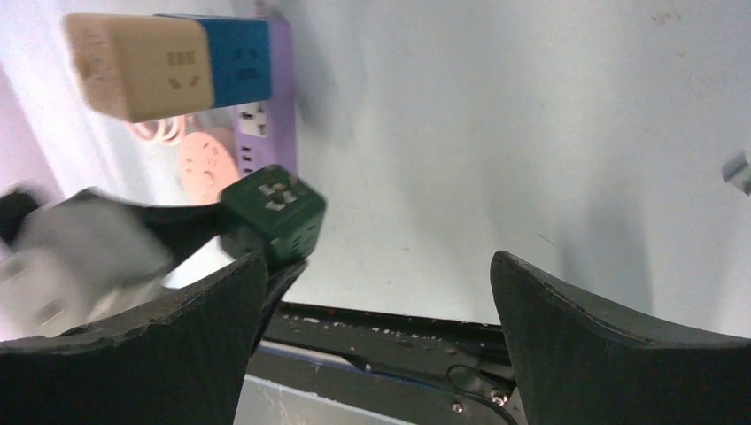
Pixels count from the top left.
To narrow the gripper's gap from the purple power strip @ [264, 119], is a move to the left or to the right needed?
left
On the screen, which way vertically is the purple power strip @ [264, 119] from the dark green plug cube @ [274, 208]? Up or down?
up
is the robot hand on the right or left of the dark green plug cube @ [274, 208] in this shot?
right
